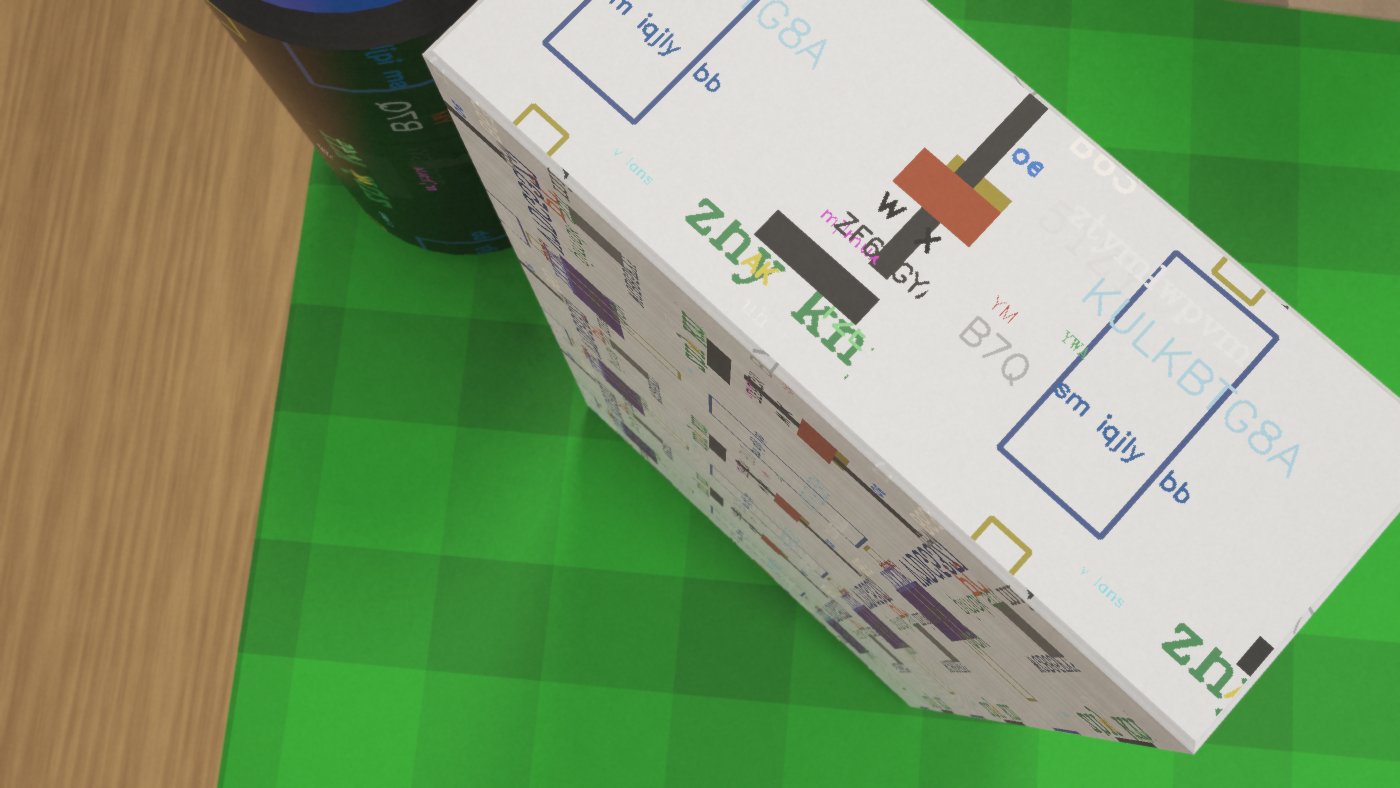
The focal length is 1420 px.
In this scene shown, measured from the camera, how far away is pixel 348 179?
27.5cm

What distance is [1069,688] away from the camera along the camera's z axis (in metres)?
0.139

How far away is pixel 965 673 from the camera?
0.187m

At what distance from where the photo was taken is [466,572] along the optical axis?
0.299 meters

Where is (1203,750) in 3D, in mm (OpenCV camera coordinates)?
(103, 73, 291)

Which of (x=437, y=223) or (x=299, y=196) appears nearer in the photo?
(x=437, y=223)

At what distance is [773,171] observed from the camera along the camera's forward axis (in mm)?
129

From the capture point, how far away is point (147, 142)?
1.184 m

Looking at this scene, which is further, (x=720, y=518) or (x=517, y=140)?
(x=720, y=518)

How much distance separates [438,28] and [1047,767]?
0.189 meters

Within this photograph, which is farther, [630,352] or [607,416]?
[607,416]

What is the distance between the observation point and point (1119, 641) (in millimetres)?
120

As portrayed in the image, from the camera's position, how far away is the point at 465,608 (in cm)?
29.8

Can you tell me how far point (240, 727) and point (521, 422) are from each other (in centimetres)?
8.5

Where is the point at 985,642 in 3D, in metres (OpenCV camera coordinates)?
(0.031, 0.027, 0.155)

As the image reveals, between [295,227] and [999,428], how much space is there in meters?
1.114

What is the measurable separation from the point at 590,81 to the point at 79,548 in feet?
3.639
